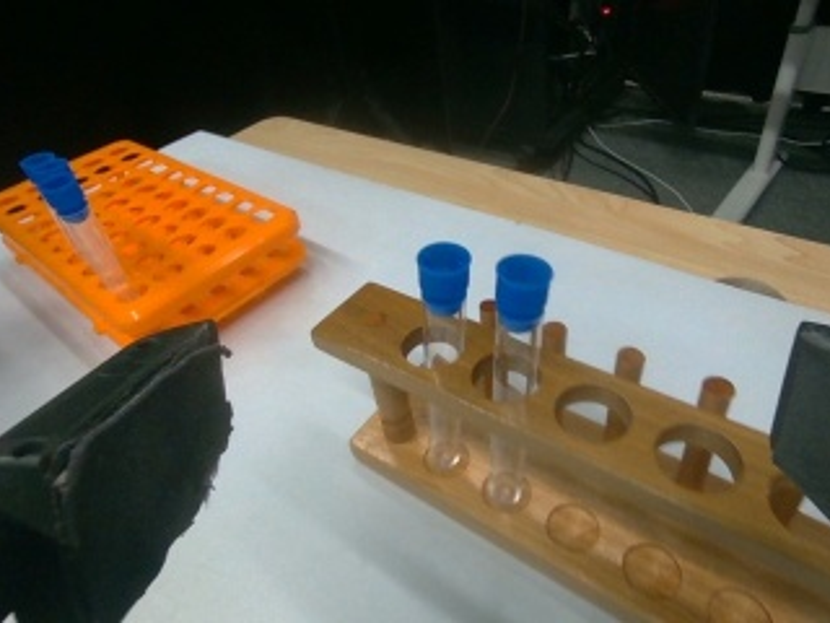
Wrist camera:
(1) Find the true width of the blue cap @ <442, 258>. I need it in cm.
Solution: 1.5 centimeters
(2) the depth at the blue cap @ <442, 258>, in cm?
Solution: 17.1 centimeters
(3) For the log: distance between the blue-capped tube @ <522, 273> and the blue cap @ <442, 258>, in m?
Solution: 0.026 meters
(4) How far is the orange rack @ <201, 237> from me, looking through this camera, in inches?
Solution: 13.7 inches
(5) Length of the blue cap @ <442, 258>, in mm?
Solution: 21 millimeters
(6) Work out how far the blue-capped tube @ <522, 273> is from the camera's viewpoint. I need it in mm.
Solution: 160 millimeters
